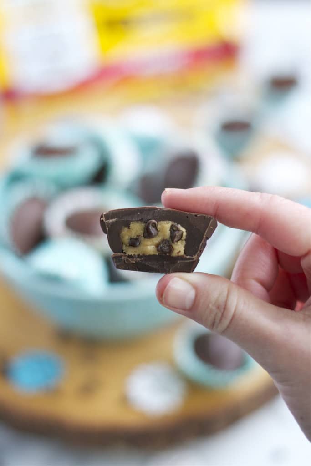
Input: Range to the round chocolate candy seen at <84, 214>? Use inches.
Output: 12.1 inches
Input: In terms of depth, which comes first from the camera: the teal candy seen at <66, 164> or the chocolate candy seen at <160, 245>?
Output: The chocolate candy
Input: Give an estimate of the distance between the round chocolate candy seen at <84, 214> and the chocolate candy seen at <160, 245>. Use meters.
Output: 0.096 meters
